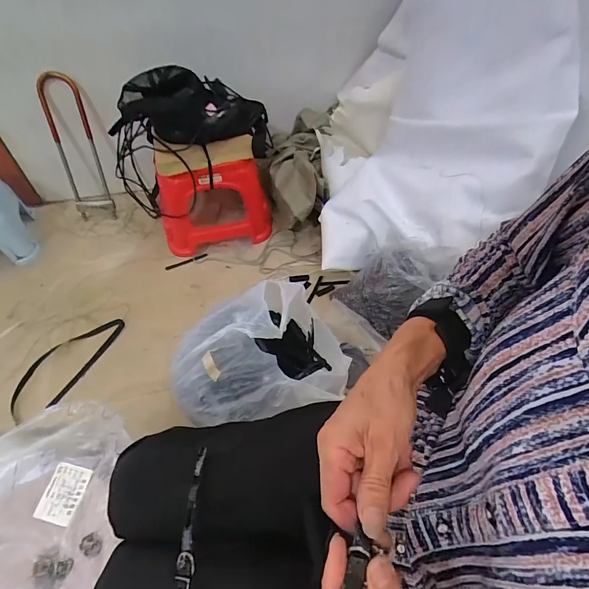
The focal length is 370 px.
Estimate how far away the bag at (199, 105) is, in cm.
93.2
